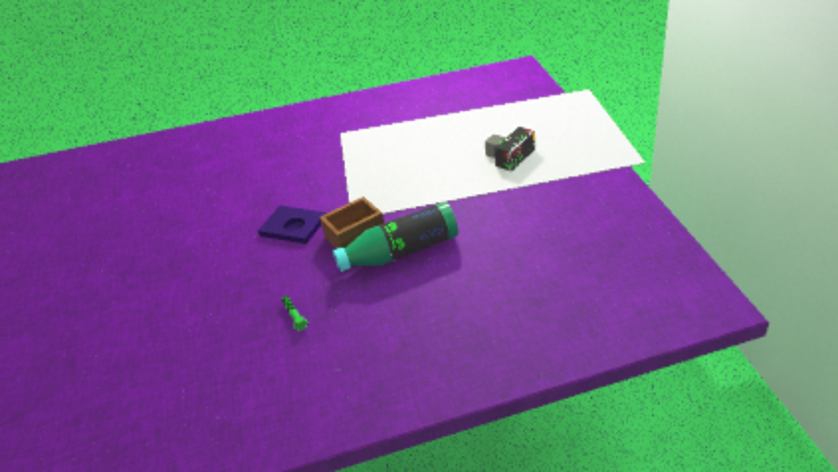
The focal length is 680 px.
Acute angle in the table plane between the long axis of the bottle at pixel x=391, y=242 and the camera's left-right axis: 23°
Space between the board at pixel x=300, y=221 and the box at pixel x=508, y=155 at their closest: 28.1 centimetres
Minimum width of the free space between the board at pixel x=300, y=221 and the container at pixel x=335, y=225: 2.0 centimetres
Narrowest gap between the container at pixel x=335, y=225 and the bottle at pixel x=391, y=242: 1.8 centimetres
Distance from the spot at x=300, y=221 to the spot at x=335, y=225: 7.0 centimetres
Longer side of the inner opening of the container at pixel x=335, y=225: 6.2 centimetres
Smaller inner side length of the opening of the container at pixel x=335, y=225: 4.2 centimetres
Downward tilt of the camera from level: 40°
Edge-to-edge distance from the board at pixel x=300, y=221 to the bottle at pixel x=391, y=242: 8.0 centimetres
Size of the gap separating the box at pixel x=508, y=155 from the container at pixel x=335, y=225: 22.2 centimetres
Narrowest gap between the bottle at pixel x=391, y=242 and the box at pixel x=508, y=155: 15.8 centimetres
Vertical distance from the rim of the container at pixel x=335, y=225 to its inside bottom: 3.1 centimetres
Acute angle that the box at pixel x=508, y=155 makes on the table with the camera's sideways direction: 51°
